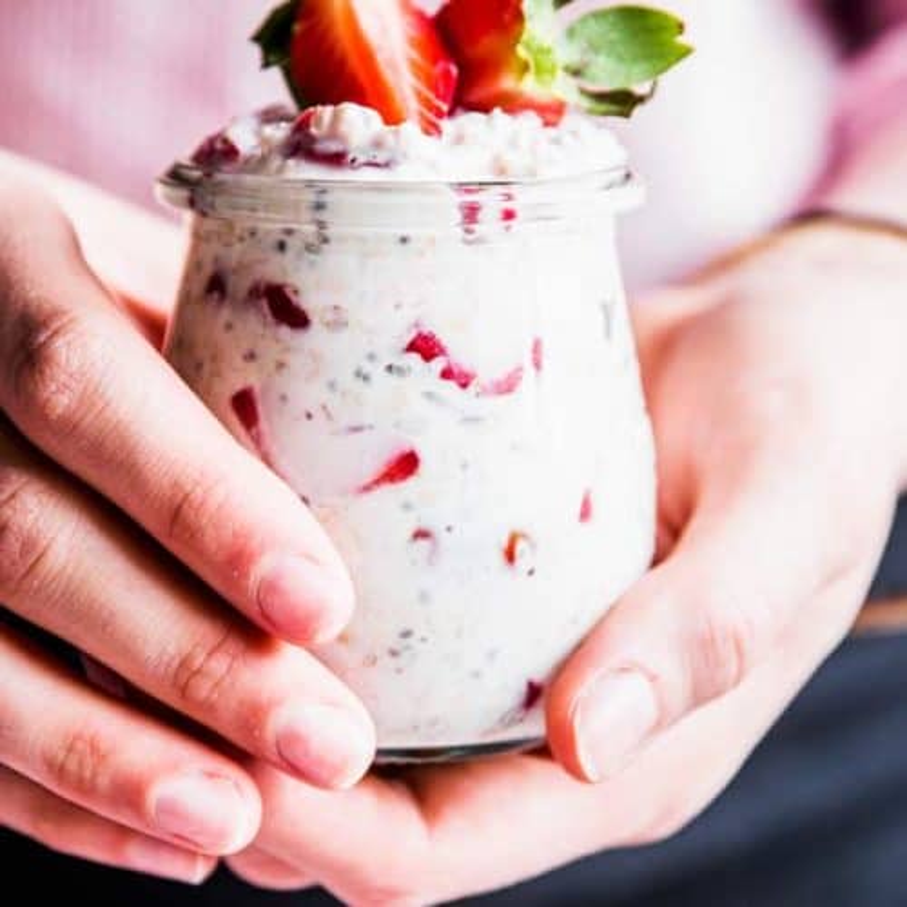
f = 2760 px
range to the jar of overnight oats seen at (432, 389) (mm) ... 391
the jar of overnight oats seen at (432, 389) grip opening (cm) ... 5.7
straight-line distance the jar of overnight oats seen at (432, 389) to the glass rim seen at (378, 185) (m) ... 0.030
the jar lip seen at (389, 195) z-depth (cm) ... 38.4
